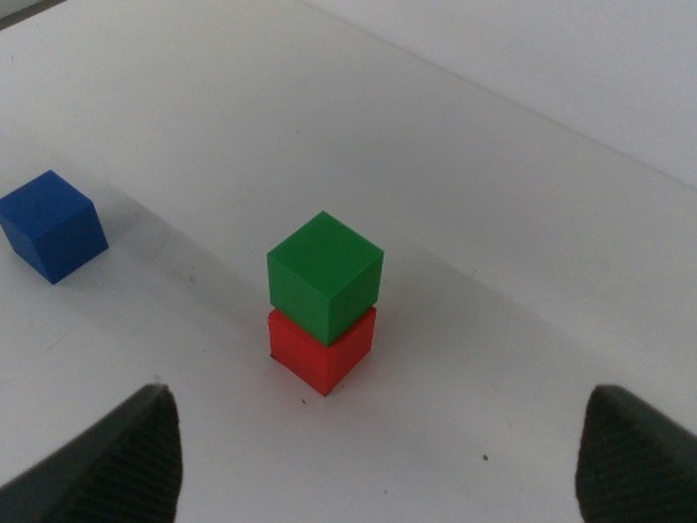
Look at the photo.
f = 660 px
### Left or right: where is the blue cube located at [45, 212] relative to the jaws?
left

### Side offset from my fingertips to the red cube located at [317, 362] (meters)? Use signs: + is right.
-0.025

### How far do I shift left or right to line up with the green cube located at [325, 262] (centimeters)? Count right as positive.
-1.8

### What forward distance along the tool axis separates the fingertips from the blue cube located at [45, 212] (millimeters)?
339

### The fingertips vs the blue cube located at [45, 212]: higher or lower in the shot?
lower

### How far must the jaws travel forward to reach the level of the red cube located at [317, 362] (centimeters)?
26.3

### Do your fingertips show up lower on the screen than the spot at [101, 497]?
no

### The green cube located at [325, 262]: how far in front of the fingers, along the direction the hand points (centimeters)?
24.7

